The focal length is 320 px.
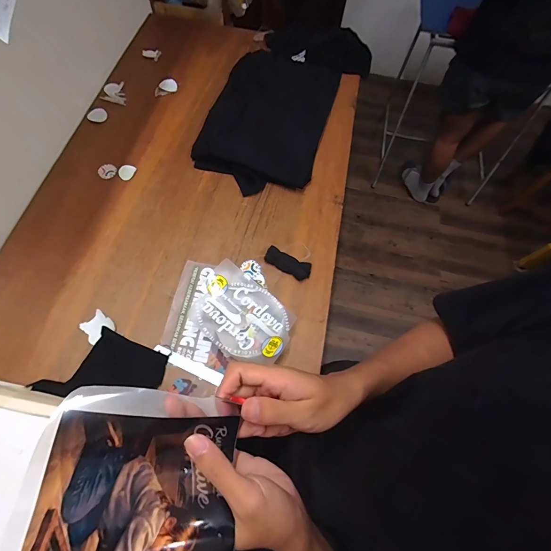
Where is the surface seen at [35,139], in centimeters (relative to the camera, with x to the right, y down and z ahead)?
(-69.8, -39.5, 91.0)

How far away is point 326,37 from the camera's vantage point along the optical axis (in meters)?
1.270

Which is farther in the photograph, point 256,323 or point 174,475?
point 256,323

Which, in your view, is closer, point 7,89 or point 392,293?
point 7,89

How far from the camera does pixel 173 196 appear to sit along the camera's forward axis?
3.125ft

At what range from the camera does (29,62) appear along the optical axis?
87.9 centimetres

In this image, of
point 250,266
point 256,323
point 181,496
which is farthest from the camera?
point 250,266

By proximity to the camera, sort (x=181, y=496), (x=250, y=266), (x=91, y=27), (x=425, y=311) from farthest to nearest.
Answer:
(x=425, y=311) > (x=91, y=27) > (x=250, y=266) > (x=181, y=496)

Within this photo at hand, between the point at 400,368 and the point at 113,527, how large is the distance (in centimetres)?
30.9

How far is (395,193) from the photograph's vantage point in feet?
6.691

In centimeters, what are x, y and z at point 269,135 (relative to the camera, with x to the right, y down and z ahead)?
(-1.8, -44.2, 100.8)

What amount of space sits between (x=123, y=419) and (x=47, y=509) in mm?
62

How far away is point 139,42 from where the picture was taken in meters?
1.215

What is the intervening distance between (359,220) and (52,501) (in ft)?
6.247

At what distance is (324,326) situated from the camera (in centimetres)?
82.0

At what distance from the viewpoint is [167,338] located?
2.538 feet

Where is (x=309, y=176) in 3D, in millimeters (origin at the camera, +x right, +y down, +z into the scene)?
(108, -315, 1017)

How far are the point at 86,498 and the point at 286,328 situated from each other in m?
0.582

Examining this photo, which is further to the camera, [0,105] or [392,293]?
[392,293]

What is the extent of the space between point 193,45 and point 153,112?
361mm

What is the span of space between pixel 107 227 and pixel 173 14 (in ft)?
3.277

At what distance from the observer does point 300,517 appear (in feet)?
0.841

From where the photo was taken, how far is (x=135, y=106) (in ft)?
3.574
